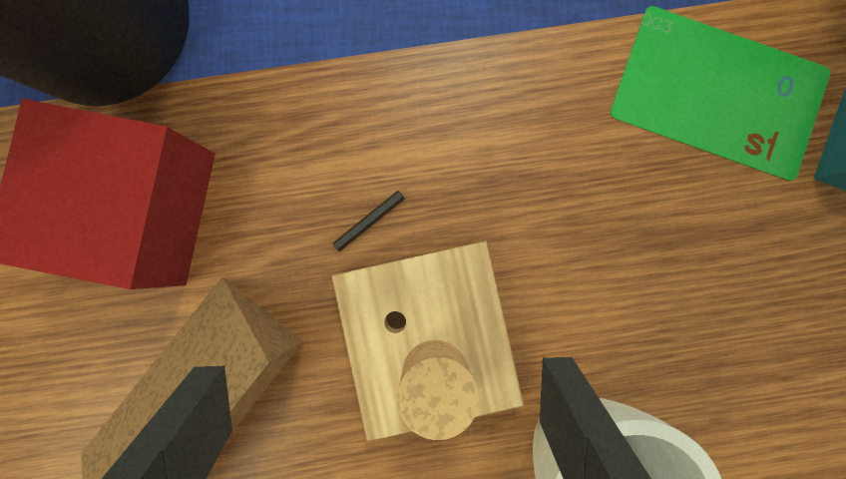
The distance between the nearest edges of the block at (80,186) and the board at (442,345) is 0.063 meters.
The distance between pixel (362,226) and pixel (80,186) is 0.104 meters.
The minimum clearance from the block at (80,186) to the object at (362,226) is 0.059 meters.
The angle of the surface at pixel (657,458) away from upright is 7 deg.
